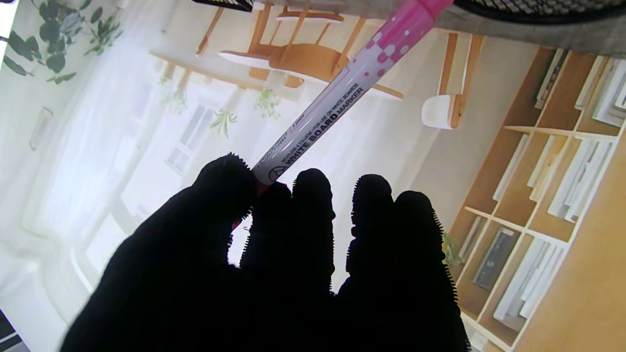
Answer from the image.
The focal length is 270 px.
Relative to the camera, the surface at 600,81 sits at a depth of 0.298 meters.
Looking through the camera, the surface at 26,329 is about 0.742 meters away.
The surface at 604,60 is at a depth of 0.299 meters.
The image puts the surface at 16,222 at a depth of 0.832 meters.
